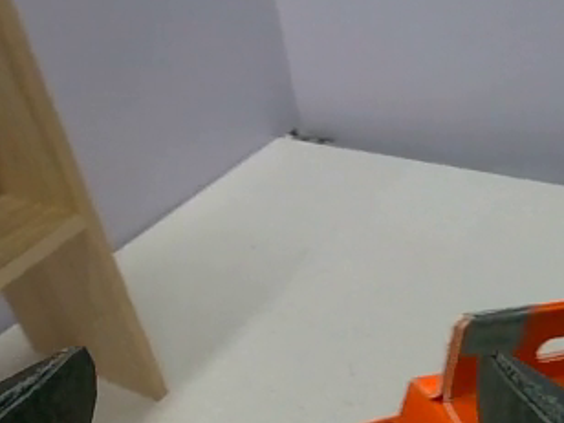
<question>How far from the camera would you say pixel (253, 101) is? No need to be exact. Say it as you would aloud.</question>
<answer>One thousand ninety-nine millimetres.</answer>
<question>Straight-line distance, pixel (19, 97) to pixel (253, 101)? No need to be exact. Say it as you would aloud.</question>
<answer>Five hundred eighty-seven millimetres.</answer>
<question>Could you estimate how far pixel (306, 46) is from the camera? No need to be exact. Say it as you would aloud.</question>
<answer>One thousand one hundred six millimetres.</answer>
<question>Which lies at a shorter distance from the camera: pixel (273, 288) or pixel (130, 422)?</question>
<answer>Pixel (130, 422).</answer>
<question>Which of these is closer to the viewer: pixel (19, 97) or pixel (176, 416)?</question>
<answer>Pixel (19, 97).</answer>
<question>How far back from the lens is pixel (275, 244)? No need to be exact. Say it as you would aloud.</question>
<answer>Eight hundred eighty-five millimetres.</answer>
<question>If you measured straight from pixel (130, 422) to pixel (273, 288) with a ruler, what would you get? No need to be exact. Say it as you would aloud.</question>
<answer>Two hundred twenty-two millimetres.</answer>
